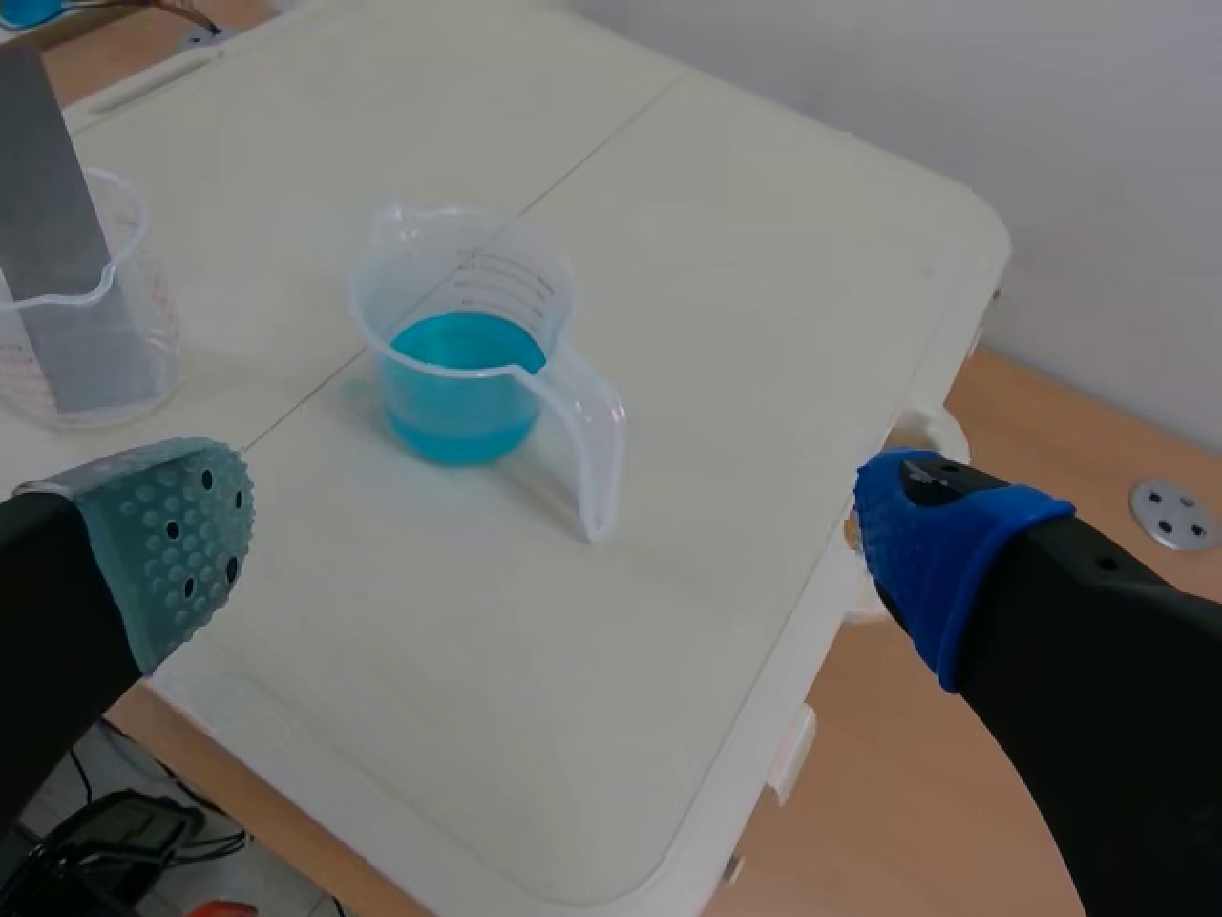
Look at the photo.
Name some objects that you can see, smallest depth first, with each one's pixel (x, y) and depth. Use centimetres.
- clear plastic measuring cup: [105, 354]; 32.9 cm
- clear plastic measuring cup: [464, 314]; 36.6 cm
- gray flat plate: [1175, 516]; 68.6 cm

